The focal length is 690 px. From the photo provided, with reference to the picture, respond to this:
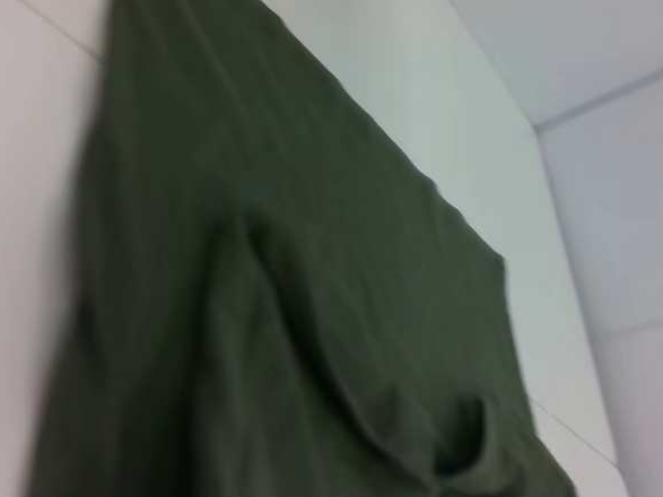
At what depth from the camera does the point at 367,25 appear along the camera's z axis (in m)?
0.660

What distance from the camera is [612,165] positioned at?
107.9cm

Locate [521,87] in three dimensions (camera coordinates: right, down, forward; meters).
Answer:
(0.299, -0.254, 1.101)

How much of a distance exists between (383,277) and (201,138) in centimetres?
18.4

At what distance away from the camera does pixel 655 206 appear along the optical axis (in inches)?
40.08

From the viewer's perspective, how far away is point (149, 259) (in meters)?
0.302

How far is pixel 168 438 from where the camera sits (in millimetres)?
277

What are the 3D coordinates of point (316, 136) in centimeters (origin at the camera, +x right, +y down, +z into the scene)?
(-1.0, -7.9, 48.1)

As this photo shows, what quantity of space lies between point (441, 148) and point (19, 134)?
507 millimetres

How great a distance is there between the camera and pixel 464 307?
612mm

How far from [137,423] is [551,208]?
0.923 meters

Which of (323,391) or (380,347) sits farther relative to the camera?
(380,347)

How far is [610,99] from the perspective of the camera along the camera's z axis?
3.653 ft

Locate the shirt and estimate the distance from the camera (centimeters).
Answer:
[310,321], 36.9 centimeters

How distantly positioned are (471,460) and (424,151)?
0.299 metres

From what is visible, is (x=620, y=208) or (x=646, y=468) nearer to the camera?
(x=646, y=468)

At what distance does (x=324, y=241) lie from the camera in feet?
1.436

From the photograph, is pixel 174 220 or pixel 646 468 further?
pixel 646 468
